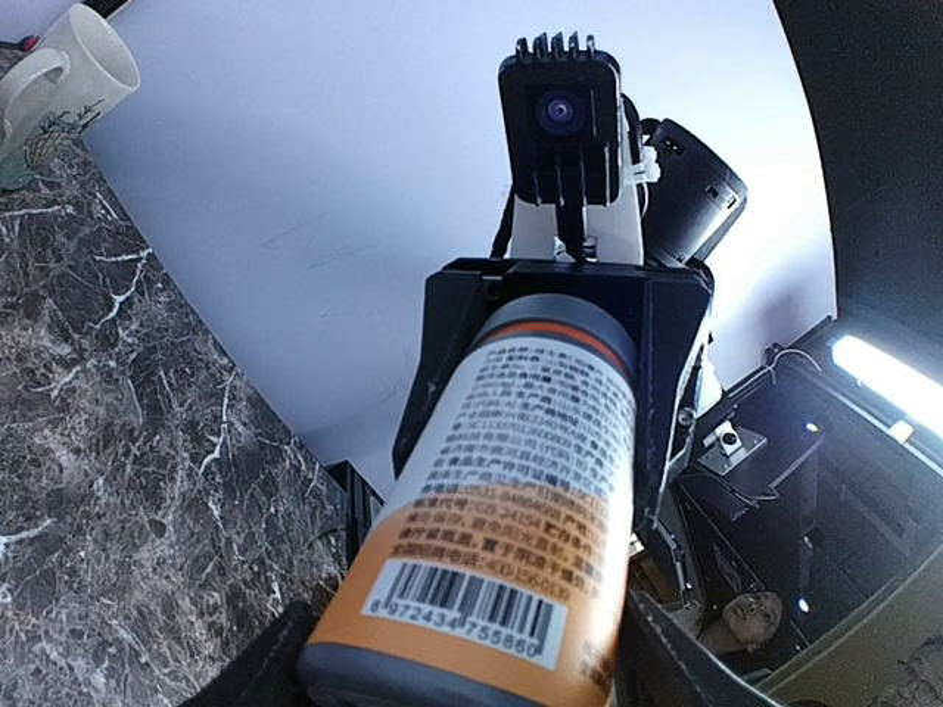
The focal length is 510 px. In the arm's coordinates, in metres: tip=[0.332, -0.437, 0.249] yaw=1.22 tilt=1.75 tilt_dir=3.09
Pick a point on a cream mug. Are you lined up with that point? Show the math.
Cream mug: at (80, 72)
Where the gripper would land, going straight down: below the picture
Error right in the picture ≈ -0.342 m
Error up in the picture ≈ 0.166 m
Picture right, in the arm's axes = (cos(yaw), sin(yaw)) = (cos(1.22), sin(1.22)) = (0.344, 0.939)
Picture up, in the arm's axes = (-sin(yaw), cos(yaw)) = (-0.939, 0.344)
Move = error right × picture right + error up × picture up = -0.342 × (0.344, 0.939) + 0.166 × (-0.939, 0.344) = (-0.274, -0.264) m
New position = tip + move = (0.332, -0.437) + (-0.274, -0.264) = (0.058, -0.701) m
Distance to move = √((-0.274)² + (-0.264)²) = 0.380 m
Lined up (within 0.02 m)? 0.380 ≥ 0.02, so no
